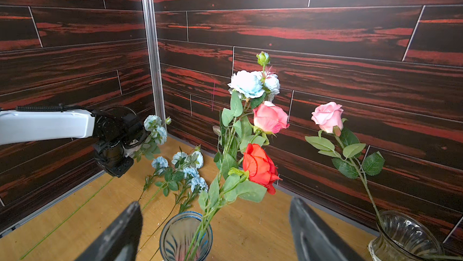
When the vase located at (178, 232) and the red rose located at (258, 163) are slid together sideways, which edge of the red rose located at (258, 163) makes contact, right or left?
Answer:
Left.
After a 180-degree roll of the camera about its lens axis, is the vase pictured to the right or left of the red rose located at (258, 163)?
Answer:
Right.
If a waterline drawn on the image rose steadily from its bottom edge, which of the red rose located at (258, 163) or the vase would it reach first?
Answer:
The vase.
